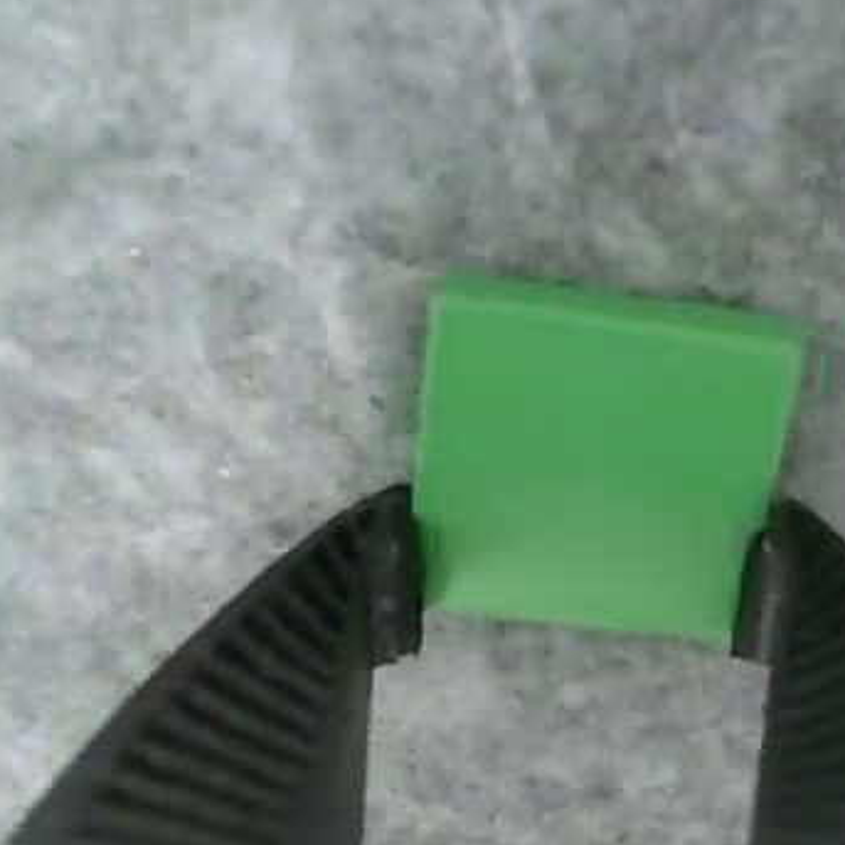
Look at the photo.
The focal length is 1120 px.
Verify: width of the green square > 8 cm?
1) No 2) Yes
1
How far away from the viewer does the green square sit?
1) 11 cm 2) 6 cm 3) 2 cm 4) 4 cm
1
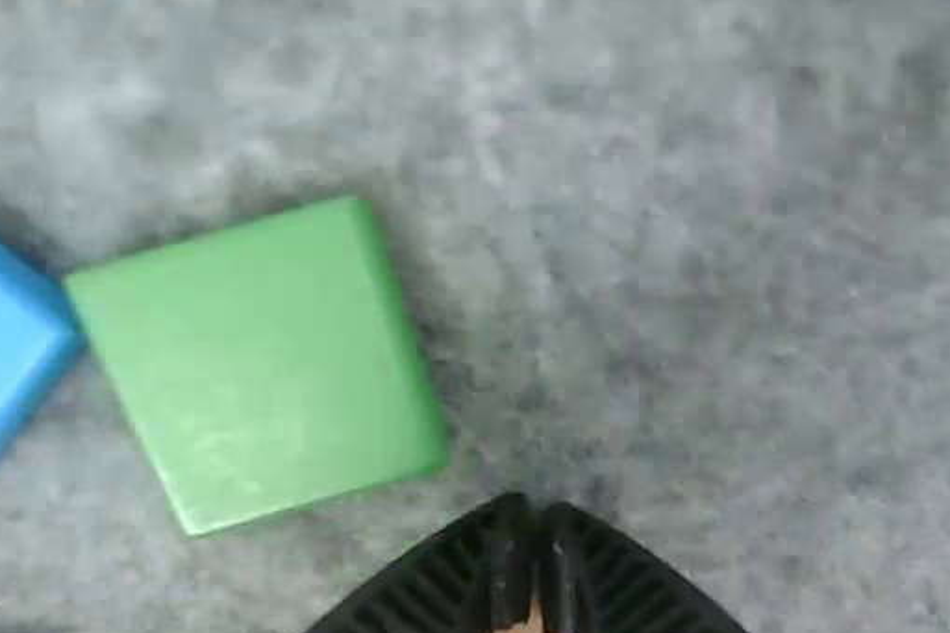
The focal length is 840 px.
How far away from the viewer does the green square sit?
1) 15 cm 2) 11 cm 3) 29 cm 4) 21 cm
2
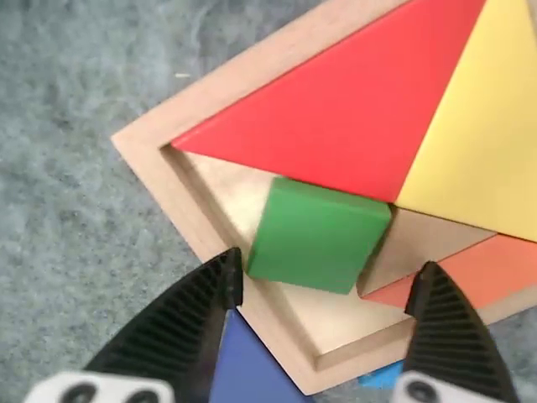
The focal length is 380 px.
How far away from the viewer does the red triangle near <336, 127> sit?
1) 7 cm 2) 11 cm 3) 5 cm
2
